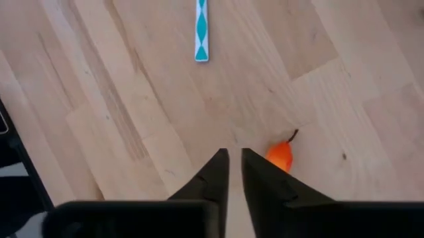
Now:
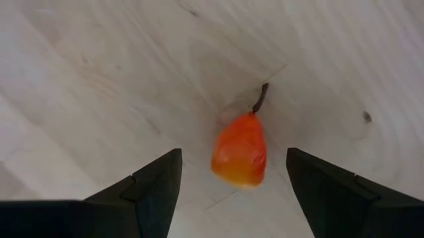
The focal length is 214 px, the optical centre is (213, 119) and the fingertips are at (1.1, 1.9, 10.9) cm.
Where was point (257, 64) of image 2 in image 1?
[295, 119]
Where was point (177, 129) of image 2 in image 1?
[247, 141]
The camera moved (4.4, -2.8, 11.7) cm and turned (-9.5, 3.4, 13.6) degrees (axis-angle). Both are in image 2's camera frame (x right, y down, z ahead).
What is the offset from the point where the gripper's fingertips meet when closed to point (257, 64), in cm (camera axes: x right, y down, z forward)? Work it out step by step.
In image 1: (295, 119)
Lens distortion: small
Corrected for the turn = (295, 119) rotated by (9.5, -3.4, -13.6) degrees = (276, 66)
Disparity in x = 276 − 257 = 19 px
Pixels from centre = 276 − 213 = 63 px
Depth = (focal length × move right − pixels from centre × move ahead) / disparity = (214 × 4.4 − 63 × 11.7) / 19 = (941.6 − 737.1) / 19 = 204.5 / 19 = 10.8 cm
Right of the camera = (x − centre x) × depth / focal length = (257 − 213) × 10.8 / 214 = 2.2 cm
Down from the camera = (y − centre y) × depth / focal length = (64 − 119) × 10.8 / 214 = -2.8 cm
From the fingertips = (right, down, depth) − fingertips = (2.2, -2.8, 10.8) − (1.1, 1.9, 10.9) = (1.1, -4.7, -0.1) cm
Is that point where the fingertips would close? no
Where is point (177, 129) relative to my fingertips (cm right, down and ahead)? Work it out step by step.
In image 1: (247, 141)
Lens distortion: small
Corrected for the turn = (247, 141) rotated by (9.5, -3.4, -13.6) degrees = (234, 99)
Disparity in x = 234 − 177 = 57 px
Pixels from centre = 234 − 213 = 21 px
Depth = (focal length × move right − pixels from centre × move ahead) / disparity = (214 × 4.4 − 21 × 11.7) / 57 = (941.6 − 245.7) / 57 = 695.9 / 57 = 12.2 cm
Right of the camera = (x − centre x) × depth / focal length = (177 − 213) × 12.2 / 214 = -2.1 cm
Down from the camera = (y − centre y) × depth / focal length = (129 − 119) × 12.2 / 214 = 0.6 cm
From the fingertips = (right, down, depth) − fingertips = (-2.1, 0.6, 12.2) − (1.1, 1.9, 10.9) = (-3.2, -1.3, 1.3) cm
Is that point where the fingertips would close? no
